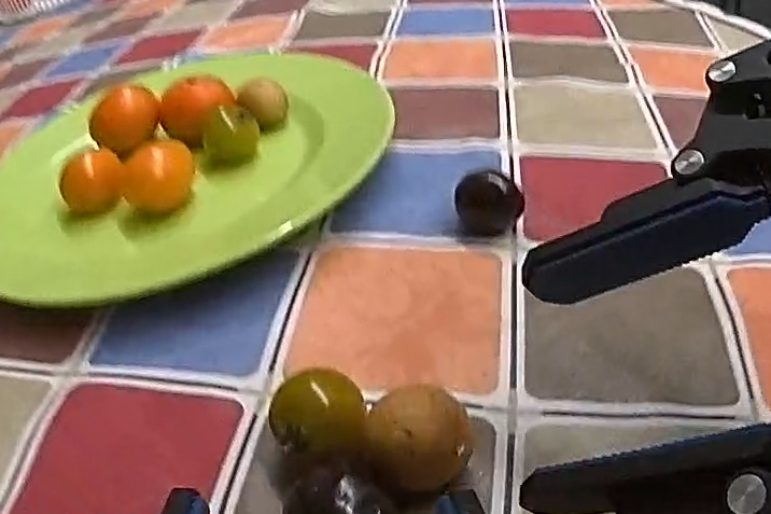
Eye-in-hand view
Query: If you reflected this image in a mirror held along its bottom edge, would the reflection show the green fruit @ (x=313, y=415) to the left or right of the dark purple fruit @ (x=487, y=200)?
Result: left
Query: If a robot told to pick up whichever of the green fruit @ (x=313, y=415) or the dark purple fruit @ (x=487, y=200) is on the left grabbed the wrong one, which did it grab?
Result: the dark purple fruit
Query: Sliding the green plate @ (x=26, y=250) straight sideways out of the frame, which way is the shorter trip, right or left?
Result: left
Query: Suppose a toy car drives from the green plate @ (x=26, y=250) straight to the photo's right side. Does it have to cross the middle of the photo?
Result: yes
